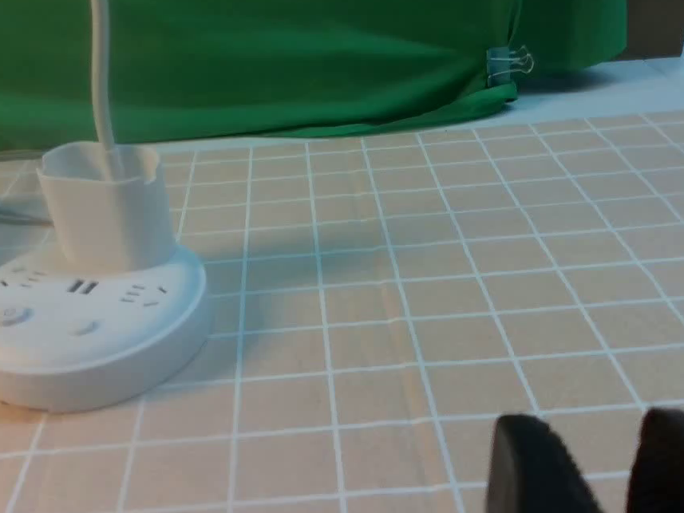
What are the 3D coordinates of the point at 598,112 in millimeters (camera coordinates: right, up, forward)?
(221, 125, 643)

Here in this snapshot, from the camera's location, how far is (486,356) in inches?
14.94

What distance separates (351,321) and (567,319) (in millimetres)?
118

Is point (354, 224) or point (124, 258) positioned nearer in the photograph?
point (124, 258)

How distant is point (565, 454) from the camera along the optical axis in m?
0.104

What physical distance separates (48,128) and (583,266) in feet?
1.447

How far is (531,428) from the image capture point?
11.2 centimetres

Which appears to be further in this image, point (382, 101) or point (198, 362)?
point (382, 101)

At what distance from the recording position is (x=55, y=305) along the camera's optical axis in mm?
374

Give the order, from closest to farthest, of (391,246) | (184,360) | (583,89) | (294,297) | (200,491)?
(200,491)
(184,360)
(294,297)
(391,246)
(583,89)

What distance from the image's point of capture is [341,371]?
37.2 centimetres

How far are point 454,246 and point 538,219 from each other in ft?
0.220

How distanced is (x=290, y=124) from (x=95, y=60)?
0.866ft

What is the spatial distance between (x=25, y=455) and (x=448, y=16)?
0.455 meters

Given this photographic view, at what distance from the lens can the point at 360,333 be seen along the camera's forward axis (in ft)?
1.302

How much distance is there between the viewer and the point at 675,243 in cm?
46.4

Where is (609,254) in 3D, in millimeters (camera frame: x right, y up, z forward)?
(165, 1, 456)

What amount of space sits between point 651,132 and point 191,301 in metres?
0.418

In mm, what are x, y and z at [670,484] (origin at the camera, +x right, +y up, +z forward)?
(50, -35, 113)

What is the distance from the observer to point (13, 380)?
1.118ft

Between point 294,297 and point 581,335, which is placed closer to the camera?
point 581,335

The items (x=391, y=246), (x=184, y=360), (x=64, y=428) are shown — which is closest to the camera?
(x=64, y=428)

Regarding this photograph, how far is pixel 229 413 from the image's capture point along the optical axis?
34.8 centimetres
